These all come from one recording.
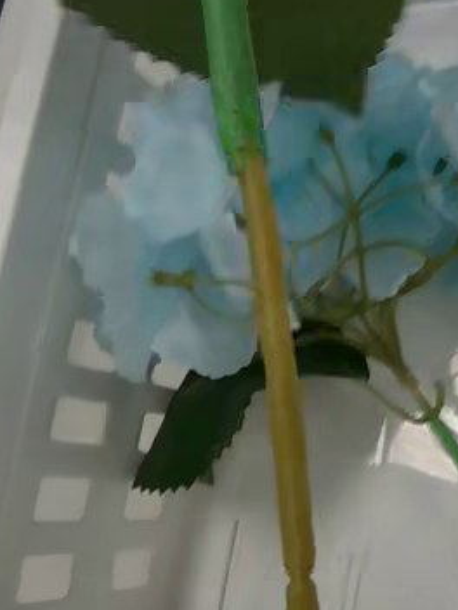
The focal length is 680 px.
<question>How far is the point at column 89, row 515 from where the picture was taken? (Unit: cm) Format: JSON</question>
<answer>{"answer_cm": 23.1}</answer>
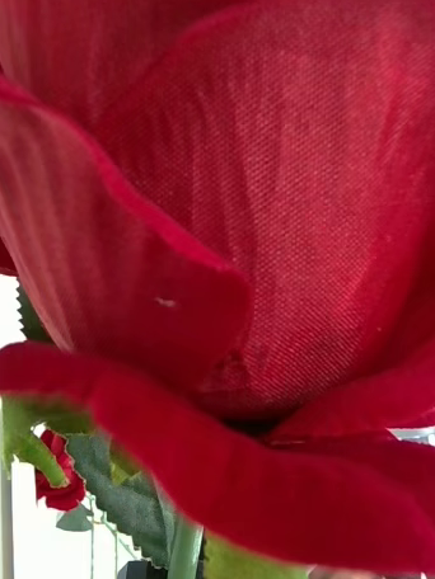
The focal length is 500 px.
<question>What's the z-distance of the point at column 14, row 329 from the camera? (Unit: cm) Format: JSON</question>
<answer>{"answer_cm": 58.2}</answer>
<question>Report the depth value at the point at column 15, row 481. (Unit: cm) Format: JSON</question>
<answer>{"answer_cm": 51.8}</answer>
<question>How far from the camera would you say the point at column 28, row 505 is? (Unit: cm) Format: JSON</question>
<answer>{"answer_cm": 53.6}</answer>
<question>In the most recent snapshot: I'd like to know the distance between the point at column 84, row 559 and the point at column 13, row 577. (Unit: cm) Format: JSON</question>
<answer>{"answer_cm": 17.6}</answer>
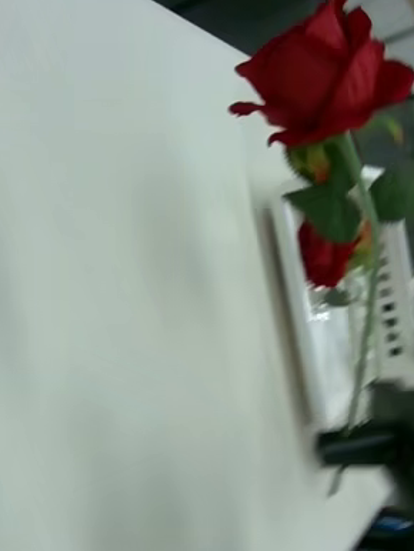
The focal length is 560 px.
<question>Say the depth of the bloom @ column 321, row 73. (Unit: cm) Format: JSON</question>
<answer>{"answer_cm": 30.3}</answer>
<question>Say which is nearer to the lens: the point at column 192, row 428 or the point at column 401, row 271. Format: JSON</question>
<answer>{"answer": "point at column 192, row 428"}</answer>
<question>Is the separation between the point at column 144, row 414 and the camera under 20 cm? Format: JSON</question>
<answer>{"answer": false}</answer>
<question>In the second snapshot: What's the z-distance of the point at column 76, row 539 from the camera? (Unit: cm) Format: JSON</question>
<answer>{"answer_cm": 64.0}</answer>
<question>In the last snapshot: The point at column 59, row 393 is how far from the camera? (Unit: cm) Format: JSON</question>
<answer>{"answer_cm": 41.1}</answer>
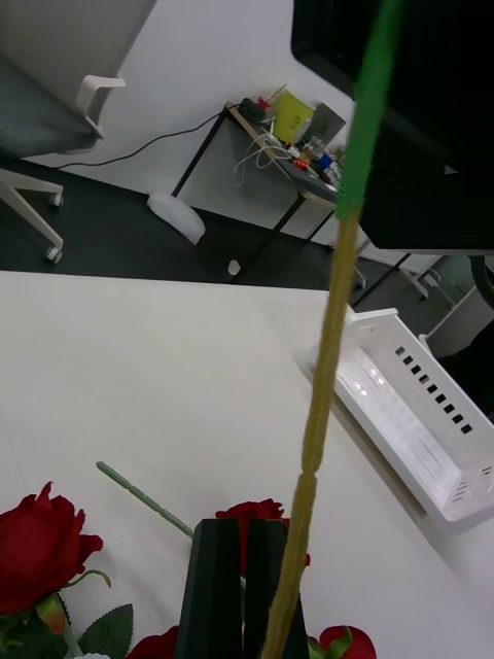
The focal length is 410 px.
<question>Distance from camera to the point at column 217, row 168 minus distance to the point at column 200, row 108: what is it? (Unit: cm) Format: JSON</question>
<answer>{"answer_cm": 34.8}</answer>
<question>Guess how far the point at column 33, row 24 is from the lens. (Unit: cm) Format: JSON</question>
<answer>{"answer_cm": 129.0}</answer>
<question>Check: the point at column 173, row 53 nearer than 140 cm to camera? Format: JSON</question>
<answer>{"answer": false}</answer>
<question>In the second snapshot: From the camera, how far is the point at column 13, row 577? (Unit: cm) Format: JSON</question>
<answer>{"answer_cm": 49.3}</answer>
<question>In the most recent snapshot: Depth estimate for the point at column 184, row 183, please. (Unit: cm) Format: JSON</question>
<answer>{"answer_cm": 242.0}</answer>
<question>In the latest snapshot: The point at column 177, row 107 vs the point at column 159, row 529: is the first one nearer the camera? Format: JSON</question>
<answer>{"answer": false}</answer>
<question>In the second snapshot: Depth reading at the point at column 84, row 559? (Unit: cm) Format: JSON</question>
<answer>{"answer_cm": 65.2}</answer>
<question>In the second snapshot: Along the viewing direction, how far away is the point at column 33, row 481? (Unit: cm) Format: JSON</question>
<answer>{"answer_cm": 55.1}</answer>
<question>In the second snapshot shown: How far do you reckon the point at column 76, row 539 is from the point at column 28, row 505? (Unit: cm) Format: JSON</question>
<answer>{"answer_cm": 14.2}</answer>
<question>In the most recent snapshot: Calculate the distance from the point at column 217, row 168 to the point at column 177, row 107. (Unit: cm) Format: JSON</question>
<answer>{"answer_cm": 47.1}</answer>
